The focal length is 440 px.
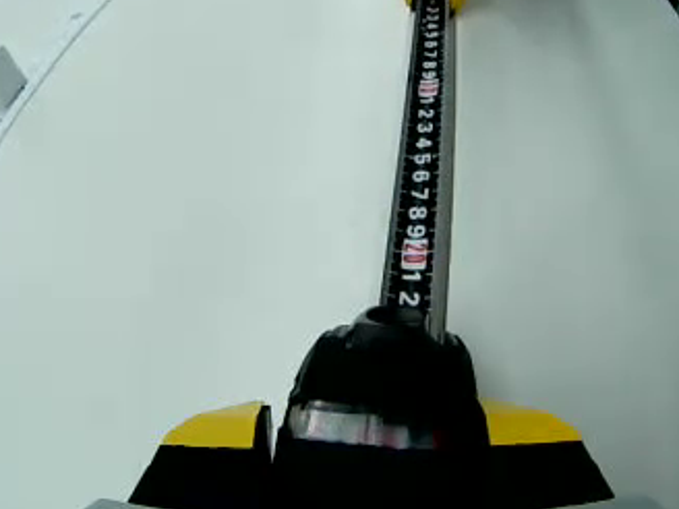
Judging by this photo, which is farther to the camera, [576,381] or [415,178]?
[415,178]

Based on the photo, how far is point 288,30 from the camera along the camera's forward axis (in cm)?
28.7

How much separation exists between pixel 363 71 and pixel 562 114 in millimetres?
122

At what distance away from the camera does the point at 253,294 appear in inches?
7.69

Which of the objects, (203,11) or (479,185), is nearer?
(479,185)

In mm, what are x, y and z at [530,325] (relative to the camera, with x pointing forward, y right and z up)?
(167, 77, -31)

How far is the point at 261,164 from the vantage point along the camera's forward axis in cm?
23.0

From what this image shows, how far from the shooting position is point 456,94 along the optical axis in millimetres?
231

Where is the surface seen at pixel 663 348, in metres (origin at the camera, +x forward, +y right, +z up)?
(0.148, 0.136, -0.046)

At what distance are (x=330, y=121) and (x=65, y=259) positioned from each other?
177 mm

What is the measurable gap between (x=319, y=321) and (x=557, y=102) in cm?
17.7

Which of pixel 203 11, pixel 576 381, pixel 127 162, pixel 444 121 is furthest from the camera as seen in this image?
pixel 203 11

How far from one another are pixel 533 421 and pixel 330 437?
4.8 centimetres

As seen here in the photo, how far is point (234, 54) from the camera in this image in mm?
283

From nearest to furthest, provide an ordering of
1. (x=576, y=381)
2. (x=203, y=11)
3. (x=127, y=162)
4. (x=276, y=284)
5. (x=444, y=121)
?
(x=576, y=381) → (x=276, y=284) → (x=444, y=121) → (x=127, y=162) → (x=203, y=11)

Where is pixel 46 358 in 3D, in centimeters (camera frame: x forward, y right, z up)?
(19.6, -15.9, -6.2)

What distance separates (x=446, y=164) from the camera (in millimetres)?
206

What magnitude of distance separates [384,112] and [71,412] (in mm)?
231

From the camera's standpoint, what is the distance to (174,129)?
25.6 centimetres

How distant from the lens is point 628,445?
0.445 feet

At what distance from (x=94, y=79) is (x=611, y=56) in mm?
400

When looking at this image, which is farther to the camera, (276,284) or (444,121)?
(444,121)

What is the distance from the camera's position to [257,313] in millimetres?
191
